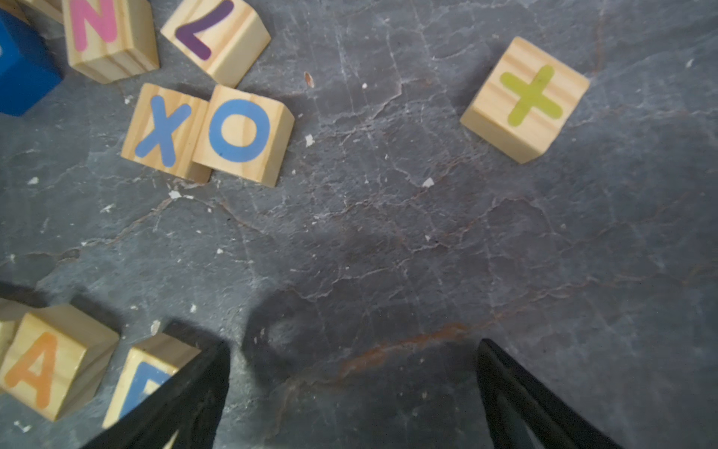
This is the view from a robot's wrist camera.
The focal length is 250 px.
To crop away whatever lies beyond the cube at pixel <248, 125>, on the side opposite the block at pixel <522, 106>, which edge of the image would you trim, left or right?
[1] left
[2] right
[1]

Counting items across the picture from one side, which side, right or left, should you count from for the block at pixel <522, 106> to be counted before the cube at pixel <248, 125>?
[1] left
[2] right
[2]

